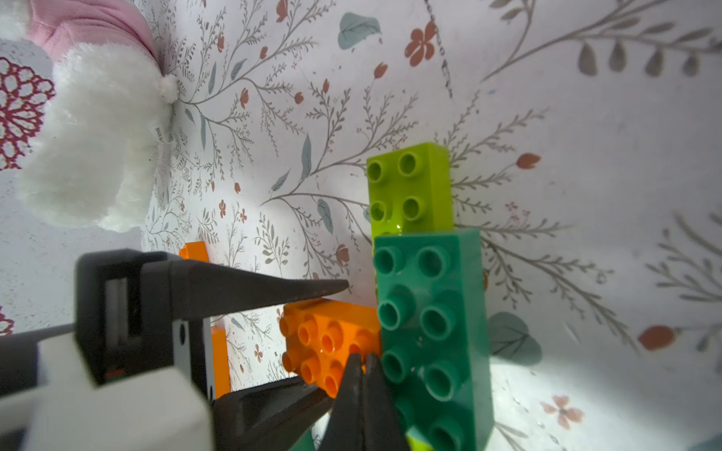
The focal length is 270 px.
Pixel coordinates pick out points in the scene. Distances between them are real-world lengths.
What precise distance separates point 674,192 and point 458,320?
70 millimetres

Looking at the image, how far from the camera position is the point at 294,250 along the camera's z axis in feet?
0.640

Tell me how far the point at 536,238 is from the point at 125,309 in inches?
5.93

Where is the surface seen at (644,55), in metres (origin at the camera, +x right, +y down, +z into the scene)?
(0.083, -0.047, 0.075)

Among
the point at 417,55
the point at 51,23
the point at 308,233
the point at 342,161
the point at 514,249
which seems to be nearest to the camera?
the point at 514,249

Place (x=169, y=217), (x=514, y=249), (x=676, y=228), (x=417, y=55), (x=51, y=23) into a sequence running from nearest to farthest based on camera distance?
(x=676, y=228) < (x=514, y=249) < (x=417, y=55) < (x=51, y=23) < (x=169, y=217)

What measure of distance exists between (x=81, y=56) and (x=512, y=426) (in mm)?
464

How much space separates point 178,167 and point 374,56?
334mm

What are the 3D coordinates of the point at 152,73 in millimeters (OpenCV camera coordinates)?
(-260, -177, 329)

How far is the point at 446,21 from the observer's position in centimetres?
11.3

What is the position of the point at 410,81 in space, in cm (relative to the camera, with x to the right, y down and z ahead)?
(2.4, -6.4, 12.5)

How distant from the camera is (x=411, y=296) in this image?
0.281 ft

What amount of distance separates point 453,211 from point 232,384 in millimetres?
288

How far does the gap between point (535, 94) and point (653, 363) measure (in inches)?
3.45

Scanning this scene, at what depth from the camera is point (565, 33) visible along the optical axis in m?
0.087

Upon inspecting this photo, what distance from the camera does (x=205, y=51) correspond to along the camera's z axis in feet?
0.924

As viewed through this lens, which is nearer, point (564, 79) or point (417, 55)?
point (564, 79)

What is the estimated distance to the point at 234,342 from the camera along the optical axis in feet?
0.894

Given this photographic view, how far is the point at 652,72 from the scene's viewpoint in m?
0.075

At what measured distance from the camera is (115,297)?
3.79 inches

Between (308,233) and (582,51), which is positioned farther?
(308,233)

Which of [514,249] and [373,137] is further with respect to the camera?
[373,137]

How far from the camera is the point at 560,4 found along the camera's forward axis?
3.43 inches
